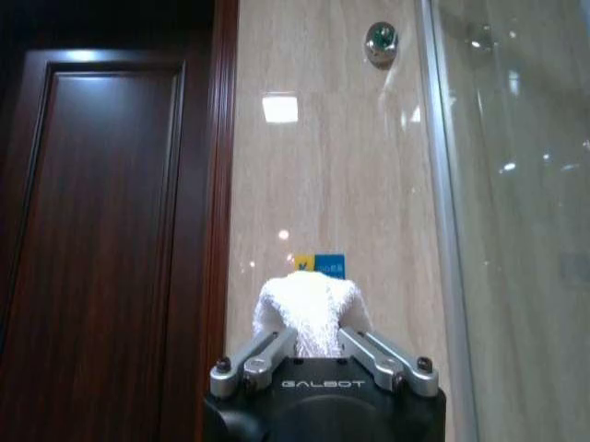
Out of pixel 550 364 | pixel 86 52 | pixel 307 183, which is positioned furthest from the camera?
pixel 86 52

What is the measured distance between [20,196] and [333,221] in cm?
89.9

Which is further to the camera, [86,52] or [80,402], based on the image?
[86,52]

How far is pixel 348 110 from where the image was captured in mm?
789

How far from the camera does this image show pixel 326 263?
2.308ft

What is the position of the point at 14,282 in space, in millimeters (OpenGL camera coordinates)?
(-782, -119, -816)

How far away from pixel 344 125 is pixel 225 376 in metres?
0.716

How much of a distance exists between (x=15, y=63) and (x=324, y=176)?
3.349ft

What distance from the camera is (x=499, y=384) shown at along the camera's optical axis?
586 mm

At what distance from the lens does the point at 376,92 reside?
801 mm

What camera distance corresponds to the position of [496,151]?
618 millimetres

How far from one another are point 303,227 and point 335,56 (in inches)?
14.77

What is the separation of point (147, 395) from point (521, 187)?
3.005 ft

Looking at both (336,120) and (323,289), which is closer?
(323,289)

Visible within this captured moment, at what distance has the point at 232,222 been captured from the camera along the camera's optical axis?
72.8cm

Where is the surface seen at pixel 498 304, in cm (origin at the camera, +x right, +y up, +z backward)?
(40.6, -12.2, -60.9)

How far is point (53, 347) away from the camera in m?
0.790

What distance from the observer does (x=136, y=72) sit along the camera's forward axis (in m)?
0.942

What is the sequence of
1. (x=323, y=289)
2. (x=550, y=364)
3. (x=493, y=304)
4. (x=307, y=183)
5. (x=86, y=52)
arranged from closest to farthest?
(x=323, y=289)
(x=550, y=364)
(x=493, y=304)
(x=307, y=183)
(x=86, y=52)

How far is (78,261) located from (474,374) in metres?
1.009

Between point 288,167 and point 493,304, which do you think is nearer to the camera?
point 493,304

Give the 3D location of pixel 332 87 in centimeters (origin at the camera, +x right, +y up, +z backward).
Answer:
(8.9, 27.6, -80.4)

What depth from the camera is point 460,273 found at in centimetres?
67.0
